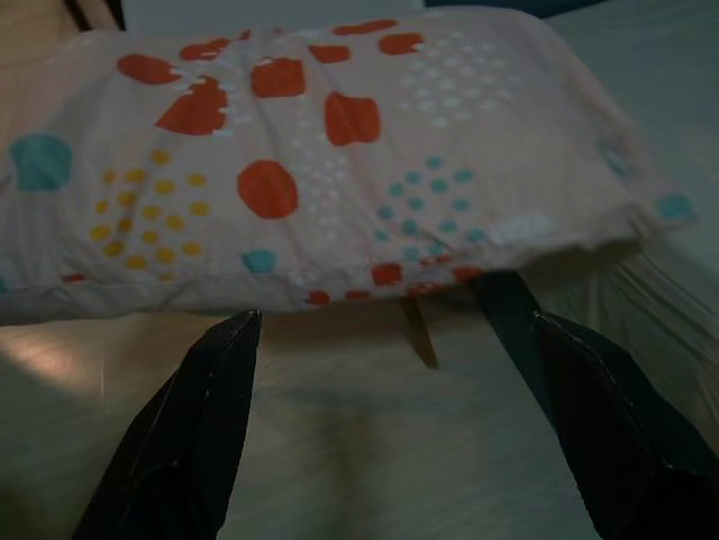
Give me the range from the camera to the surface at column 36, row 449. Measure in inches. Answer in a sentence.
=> The depth of the surface at column 36, row 449 is 33.1 inches.
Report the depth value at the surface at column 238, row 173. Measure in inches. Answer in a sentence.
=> Measured from the camera, the surface at column 238, row 173 is 16.1 inches away.
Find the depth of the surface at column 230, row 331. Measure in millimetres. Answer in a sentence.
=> Measured from the camera, the surface at column 230, row 331 is 94 millimetres away.
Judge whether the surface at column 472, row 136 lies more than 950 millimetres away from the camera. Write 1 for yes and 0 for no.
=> 0
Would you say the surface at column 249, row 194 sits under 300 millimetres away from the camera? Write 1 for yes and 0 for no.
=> 0
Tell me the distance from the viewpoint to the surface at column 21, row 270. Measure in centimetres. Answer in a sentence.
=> Measured from the camera, the surface at column 21, row 270 is 38.1 centimetres away.
